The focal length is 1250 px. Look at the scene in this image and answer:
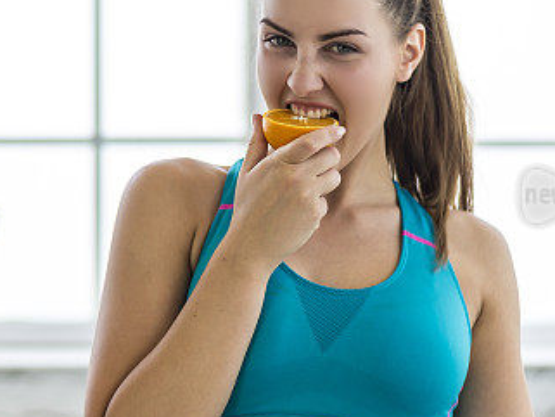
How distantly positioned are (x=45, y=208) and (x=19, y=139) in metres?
0.18

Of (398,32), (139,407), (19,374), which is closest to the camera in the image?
(139,407)

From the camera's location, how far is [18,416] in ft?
9.39

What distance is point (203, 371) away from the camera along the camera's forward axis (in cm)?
121

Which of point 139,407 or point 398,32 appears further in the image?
point 398,32

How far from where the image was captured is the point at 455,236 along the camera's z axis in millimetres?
1528

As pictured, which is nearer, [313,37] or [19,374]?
[313,37]

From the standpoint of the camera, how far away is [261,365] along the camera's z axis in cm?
135

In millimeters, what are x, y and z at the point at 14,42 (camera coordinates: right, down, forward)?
(-648, -410, 3058)

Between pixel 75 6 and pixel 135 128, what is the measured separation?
13.3 inches

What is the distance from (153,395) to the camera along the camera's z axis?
1.22 m

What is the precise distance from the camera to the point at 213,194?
1426 millimetres

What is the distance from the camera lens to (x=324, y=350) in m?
1.36

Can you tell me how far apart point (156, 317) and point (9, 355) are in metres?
1.69

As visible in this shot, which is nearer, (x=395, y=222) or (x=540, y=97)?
(x=395, y=222)

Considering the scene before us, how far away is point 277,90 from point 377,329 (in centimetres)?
28

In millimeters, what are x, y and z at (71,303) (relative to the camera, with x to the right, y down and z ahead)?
(-511, 236, 3088)

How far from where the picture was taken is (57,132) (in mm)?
3072

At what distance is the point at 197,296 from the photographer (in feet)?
4.00

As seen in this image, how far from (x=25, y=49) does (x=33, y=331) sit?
27.4 inches

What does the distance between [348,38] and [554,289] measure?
200cm

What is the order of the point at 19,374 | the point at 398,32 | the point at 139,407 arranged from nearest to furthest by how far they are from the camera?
1. the point at 139,407
2. the point at 398,32
3. the point at 19,374

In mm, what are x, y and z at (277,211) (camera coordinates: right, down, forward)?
(0, 3, 1182)
